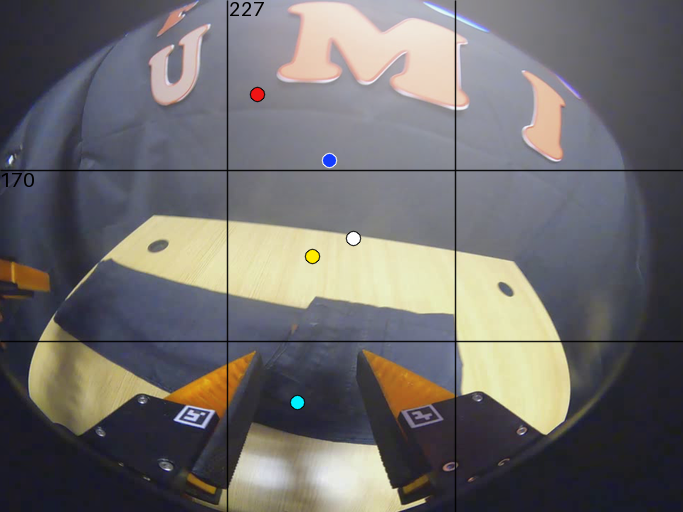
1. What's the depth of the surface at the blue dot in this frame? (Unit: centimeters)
41.1 centimeters
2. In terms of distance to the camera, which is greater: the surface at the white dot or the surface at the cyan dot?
the surface at the white dot
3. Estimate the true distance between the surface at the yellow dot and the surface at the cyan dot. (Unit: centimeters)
31.5 centimeters
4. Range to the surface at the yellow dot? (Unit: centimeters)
45.1 centimeters
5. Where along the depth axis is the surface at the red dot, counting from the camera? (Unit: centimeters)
30.5 centimeters
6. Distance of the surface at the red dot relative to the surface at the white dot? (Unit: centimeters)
41.5 centimeters
